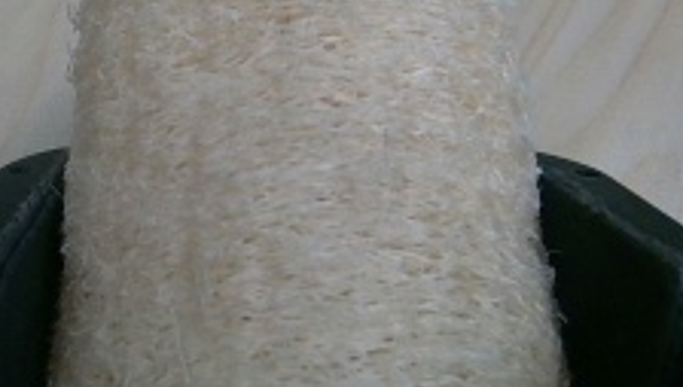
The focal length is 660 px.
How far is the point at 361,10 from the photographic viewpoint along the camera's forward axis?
61 mm

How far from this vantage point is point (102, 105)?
0.201 feet

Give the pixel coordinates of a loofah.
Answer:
[306, 245]

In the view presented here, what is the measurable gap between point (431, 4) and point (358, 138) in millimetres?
17

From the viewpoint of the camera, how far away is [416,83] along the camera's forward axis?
2.43 inches

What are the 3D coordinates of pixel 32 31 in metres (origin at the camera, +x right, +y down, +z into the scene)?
(-0.070, -0.037, 0.140)

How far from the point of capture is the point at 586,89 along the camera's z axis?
0.508ft

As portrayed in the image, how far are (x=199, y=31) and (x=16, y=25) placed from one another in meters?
0.10

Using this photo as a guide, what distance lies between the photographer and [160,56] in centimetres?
6.0

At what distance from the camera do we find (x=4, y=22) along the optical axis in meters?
0.14

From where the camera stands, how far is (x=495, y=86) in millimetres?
68

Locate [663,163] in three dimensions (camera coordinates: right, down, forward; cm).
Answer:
(6.6, -0.7, 15.0)

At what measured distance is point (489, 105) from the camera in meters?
0.07
